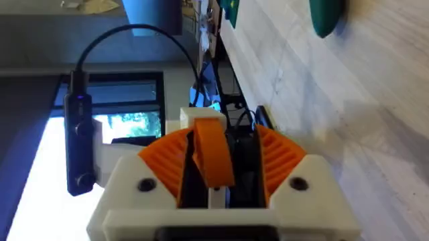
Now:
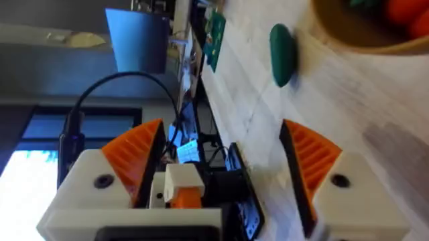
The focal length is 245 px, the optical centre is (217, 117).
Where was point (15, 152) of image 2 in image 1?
[49, 120]
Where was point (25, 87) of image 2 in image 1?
[48, 57]
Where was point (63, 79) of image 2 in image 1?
[82, 47]
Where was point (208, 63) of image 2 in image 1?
[226, 18]
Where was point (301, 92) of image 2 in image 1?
[353, 40]
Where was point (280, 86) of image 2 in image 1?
[322, 36]
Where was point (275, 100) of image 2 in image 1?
[312, 54]
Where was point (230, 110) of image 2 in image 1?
[255, 70]
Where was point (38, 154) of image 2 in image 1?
hidden
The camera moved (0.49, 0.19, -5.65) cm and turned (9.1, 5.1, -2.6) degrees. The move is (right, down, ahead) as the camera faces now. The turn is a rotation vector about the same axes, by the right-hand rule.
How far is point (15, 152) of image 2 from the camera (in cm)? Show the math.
Match in image 1: (49, 120)
Lens distortion: small
With the camera's turn undone = (49, 120) rotated by (-9.1, -5.1, 2.6) degrees = (11, 152)
Parallax in x = 11 - 15 = -4 px, too small to triangulate
Depth by eye ≈ 259.8 cm
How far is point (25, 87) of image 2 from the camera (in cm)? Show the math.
Match in image 1: (48, 57)
Lens distortion: small
With the camera's turn undone = (48, 57) rotated by (-9.1, -5.1, 2.6) degrees = (22, 86)
Parallax in x = 22 - 25 = -3 px, too small to triangulate
Depth by eye ≈ 277.7 cm
